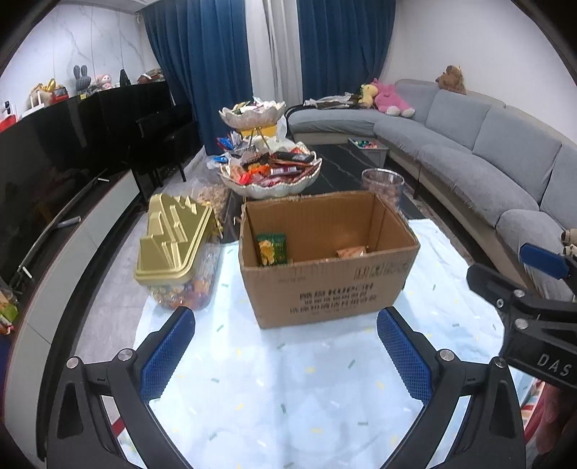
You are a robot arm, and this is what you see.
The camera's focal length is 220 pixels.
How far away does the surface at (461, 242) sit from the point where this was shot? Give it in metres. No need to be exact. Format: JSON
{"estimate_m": 0.99}
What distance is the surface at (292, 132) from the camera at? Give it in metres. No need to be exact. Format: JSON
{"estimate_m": 1.78}
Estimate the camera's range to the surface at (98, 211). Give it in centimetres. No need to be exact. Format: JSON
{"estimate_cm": 96}
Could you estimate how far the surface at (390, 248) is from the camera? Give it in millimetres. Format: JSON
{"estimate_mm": 342}
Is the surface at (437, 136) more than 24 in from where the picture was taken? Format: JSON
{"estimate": true}
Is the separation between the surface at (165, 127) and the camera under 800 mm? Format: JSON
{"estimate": false}
